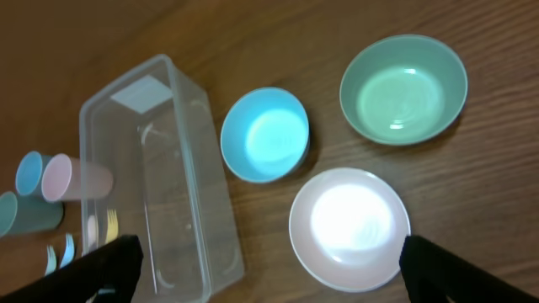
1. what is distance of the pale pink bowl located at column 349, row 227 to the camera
31.3 cm.
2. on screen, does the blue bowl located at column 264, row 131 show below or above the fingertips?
The blue bowl located at column 264, row 131 appears above the fingertips in the photo.
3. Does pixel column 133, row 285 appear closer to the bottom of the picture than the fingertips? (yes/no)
Yes.
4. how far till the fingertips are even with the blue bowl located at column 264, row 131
The blue bowl located at column 264, row 131: 29.1 cm.
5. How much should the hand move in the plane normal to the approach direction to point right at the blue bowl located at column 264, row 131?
To line the gripper up with the blue bowl located at column 264, row 131 in its own frame, it should move 0.5 cm left and 6.5 cm down.
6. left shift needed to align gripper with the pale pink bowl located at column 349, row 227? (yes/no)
no
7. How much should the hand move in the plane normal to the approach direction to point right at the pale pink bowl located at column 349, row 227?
It's 9.3 cm right and 14.0 cm down in the gripper's frame.
